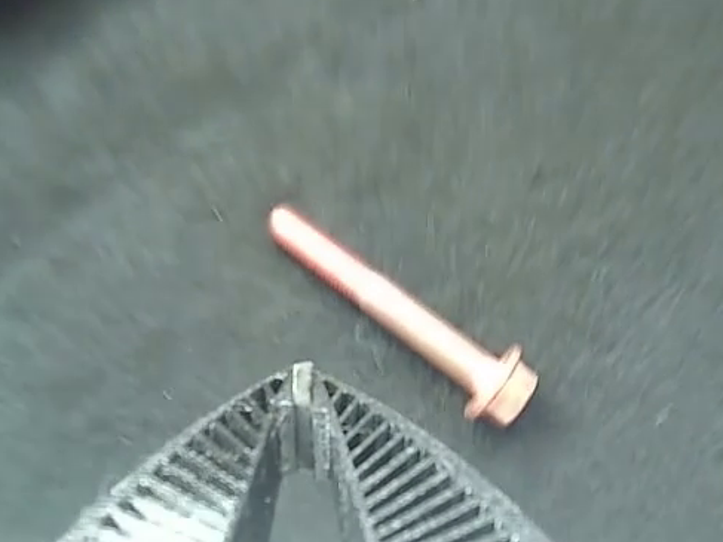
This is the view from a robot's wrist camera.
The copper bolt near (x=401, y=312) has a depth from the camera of 16 cm.
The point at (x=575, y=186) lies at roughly 17 cm from the camera.
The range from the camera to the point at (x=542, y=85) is 18 cm.
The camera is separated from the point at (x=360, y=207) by 17 cm.
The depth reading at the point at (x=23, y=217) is 17 cm.
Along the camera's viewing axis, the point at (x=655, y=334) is 17 cm out.
